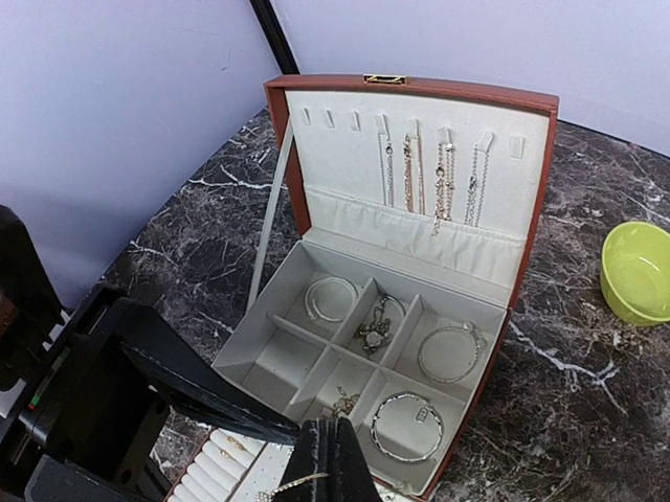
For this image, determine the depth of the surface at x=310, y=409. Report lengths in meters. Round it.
0.33 meters from the camera.

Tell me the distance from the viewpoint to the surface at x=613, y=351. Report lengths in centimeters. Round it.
Maybe 26 centimeters.

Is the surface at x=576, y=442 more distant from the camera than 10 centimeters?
Yes.

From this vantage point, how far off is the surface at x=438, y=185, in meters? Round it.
I'd say 0.27 meters.

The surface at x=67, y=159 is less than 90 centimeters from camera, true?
Yes.

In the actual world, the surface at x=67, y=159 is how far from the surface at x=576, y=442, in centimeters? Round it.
Straight line: 79 centimeters.

